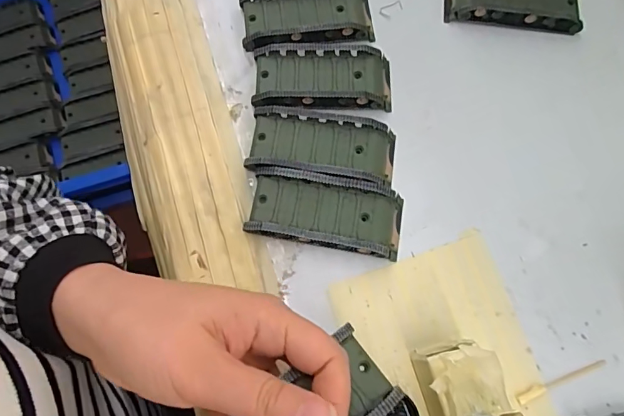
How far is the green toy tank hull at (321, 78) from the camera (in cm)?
31.4
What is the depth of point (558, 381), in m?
0.255
